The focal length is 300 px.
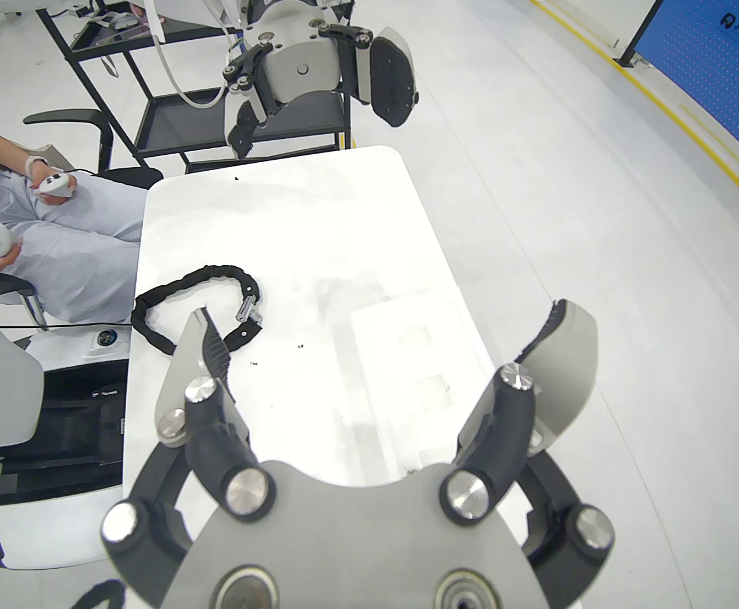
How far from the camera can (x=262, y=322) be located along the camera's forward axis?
0.521 meters

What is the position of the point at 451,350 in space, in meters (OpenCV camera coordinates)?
(0.131, 0.074, 0.482)

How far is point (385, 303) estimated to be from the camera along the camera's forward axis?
50.2 cm

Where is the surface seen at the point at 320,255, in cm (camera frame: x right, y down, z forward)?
(-10.1, -9.9, 57.8)

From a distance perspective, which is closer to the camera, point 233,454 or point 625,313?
point 233,454

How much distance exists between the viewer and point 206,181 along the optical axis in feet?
2.084

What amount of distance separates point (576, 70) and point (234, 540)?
302.6 cm

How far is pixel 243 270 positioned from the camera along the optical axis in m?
0.536

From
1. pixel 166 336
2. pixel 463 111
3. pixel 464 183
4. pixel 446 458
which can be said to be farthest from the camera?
pixel 463 111

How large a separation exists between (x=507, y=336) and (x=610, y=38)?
2.709 m

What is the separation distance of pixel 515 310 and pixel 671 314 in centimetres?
75.8

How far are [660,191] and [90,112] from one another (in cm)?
254.2

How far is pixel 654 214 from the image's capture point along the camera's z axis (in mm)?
1438

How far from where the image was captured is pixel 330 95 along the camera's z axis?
104.3 cm

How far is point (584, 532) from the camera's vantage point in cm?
6.6

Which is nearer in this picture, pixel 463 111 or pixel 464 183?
pixel 464 183

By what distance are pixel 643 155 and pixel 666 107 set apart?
2.001 feet

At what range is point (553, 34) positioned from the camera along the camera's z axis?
7.050ft

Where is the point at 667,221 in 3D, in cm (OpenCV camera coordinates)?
(158.7, -43.4, 142.3)

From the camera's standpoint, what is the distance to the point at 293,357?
1.641ft

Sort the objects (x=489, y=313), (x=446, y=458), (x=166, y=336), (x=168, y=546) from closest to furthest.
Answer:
(x=168, y=546)
(x=446, y=458)
(x=166, y=336)
(x=489, y=313)

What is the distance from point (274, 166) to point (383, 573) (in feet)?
2.461

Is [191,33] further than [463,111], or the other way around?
[463,111]
